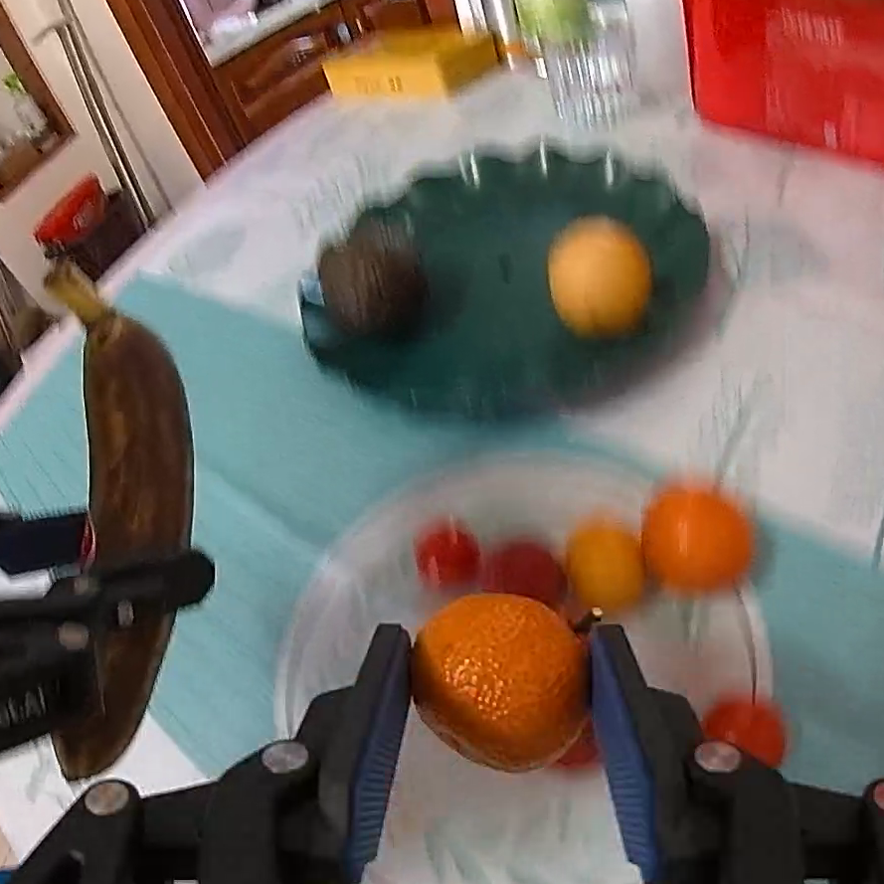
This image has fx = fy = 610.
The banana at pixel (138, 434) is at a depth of 16 centimeters.
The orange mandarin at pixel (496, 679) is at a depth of 10 centimeters.
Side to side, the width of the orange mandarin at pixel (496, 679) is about 3 centimeters.
